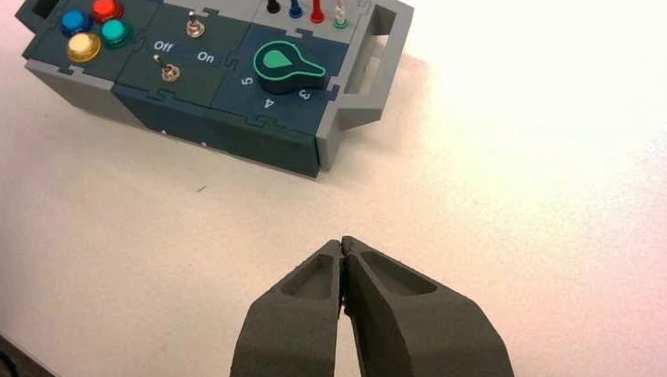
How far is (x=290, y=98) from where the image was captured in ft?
1.11

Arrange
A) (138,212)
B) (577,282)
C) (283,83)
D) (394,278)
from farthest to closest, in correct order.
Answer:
1. (138,212)
2. (577,282)
3. (283,83)
4. (394,278)

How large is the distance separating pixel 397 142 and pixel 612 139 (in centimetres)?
21.7

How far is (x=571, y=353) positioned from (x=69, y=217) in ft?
1.66

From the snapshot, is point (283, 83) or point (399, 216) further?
point (399, 216)

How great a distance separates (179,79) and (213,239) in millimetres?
159

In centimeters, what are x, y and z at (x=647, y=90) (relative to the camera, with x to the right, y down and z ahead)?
(33.1, -10.4, 41.9)

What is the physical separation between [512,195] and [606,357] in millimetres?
157

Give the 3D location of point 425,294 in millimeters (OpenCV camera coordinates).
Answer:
(21, 25, 91)

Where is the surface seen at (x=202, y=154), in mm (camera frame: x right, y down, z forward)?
(-145, -38, 416)

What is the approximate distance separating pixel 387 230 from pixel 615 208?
0.22 meters

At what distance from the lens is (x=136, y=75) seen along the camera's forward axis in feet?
1.15

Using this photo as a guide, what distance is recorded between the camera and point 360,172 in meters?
0.40

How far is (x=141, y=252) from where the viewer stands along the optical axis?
1.253 ft

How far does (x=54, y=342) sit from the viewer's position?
1.180ft

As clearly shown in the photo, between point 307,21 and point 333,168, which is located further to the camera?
point 333,168

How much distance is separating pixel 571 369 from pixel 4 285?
0.55 metres

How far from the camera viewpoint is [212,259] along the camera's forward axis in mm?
378

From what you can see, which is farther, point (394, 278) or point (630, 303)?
point (630, 303)

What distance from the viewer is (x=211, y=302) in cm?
36.4

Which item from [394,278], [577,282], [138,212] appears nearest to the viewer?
[394,278]

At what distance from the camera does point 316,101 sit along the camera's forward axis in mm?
336

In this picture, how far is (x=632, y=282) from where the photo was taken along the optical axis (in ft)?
1.18
